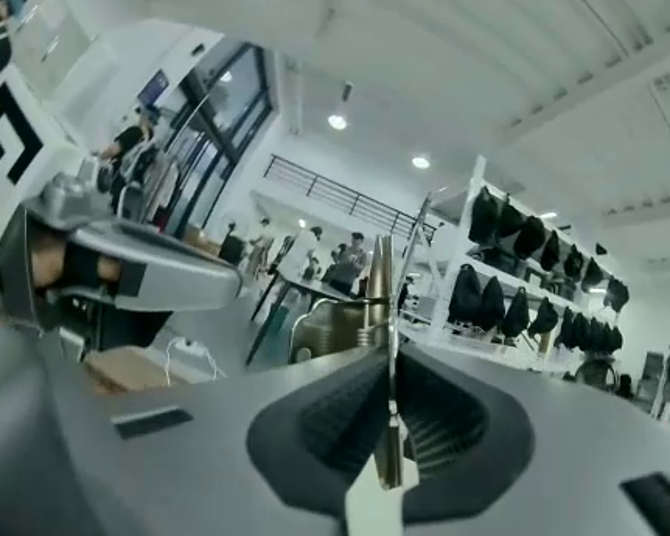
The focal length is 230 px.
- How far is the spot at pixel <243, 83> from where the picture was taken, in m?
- Looks like 4.258m.
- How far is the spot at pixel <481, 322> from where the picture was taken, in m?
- Looks like 0.943m.
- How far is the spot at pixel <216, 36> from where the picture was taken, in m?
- Looks like 2.385m.
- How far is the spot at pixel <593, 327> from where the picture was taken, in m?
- Looks like 1.063m.
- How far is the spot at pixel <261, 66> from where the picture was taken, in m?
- Looks like 4.386m.
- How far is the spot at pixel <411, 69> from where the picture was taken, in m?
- Looks like 1.470m.
